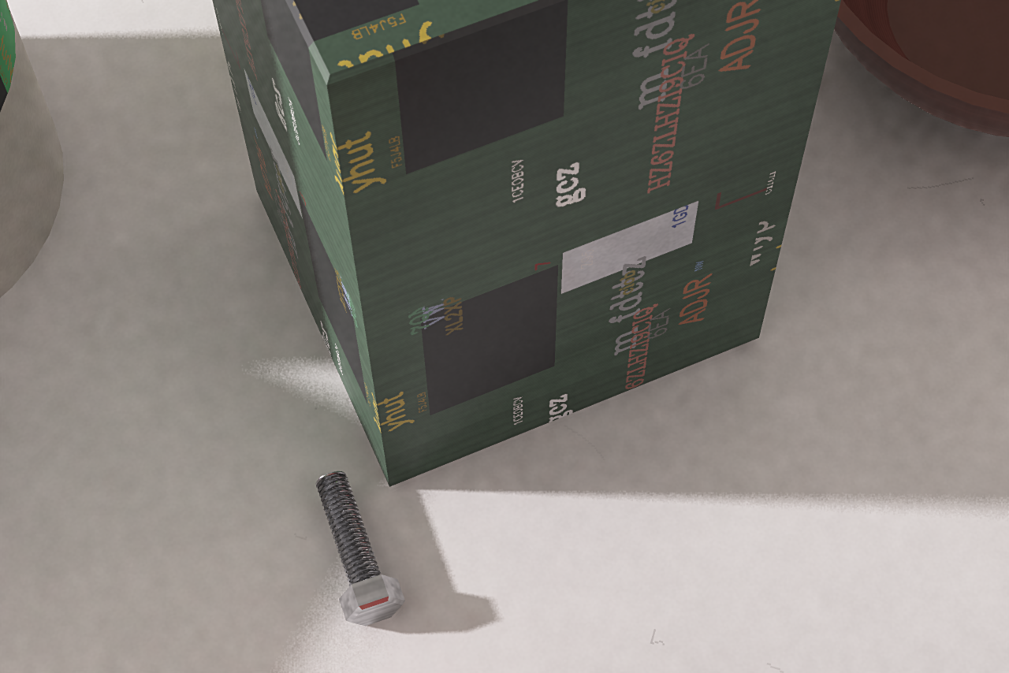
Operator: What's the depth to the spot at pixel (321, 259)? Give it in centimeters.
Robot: 29.8 cm
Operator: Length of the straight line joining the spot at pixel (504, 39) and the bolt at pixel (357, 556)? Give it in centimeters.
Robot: 11.8 cm
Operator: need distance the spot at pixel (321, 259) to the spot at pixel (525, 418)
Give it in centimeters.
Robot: 5.4 cm
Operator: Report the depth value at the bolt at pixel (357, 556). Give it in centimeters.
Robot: 31.7 cm
